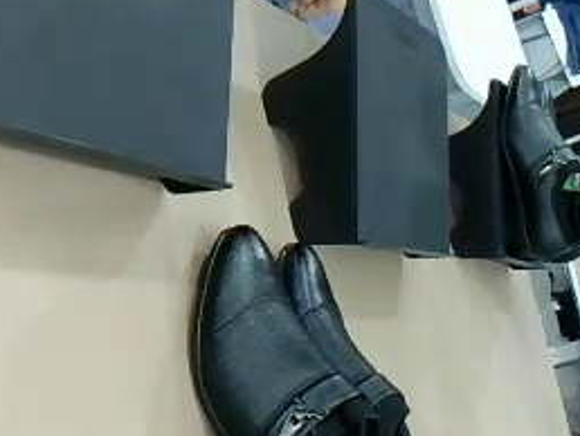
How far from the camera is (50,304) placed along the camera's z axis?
1.561ft

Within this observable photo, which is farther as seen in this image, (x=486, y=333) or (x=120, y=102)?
(x=486, y=333)

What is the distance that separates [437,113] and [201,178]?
0.400 metres

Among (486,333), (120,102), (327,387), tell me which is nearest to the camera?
(120,102)

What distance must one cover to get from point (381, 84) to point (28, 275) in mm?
403

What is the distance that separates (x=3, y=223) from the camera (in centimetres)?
46.3

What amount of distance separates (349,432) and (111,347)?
171mm

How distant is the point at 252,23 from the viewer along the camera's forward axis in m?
0.797

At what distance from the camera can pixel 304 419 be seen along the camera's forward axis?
1.726 ft

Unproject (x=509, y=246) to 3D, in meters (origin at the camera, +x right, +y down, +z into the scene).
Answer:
(0.293, 0.037, 1.064)

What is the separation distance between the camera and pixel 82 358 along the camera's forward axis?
1.579 feet

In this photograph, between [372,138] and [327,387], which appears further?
[372,138]

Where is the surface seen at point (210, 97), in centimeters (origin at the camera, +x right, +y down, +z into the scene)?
(-5.5, -8.2, 55.2)

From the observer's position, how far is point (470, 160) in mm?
1064

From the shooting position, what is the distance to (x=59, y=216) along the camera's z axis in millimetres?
505

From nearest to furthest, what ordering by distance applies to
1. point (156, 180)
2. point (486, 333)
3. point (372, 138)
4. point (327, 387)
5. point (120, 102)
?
point (120, 102) → point (327, 387) → point (156, 180) → point (372, 138) → point (486, 333)

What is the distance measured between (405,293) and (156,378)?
0.426m

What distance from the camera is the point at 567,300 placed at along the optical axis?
7.349 ft

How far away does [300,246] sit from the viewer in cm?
66.4

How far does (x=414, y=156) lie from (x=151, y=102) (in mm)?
369

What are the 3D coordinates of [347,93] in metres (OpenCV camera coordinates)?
(0.050, -0.111, 0.718)

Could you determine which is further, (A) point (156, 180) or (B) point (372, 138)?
(B) point (372, 138)

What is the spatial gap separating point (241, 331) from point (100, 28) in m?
0.229
